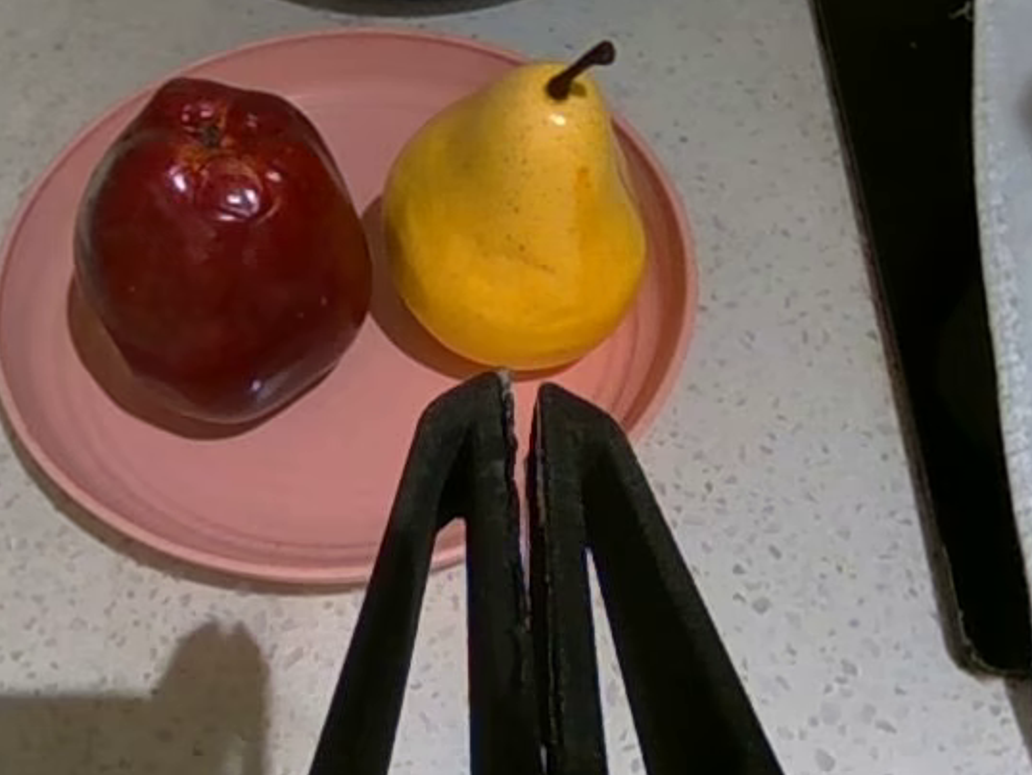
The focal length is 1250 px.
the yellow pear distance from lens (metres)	0.29
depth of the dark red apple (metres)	0.28
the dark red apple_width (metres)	0.07
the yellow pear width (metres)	0.06
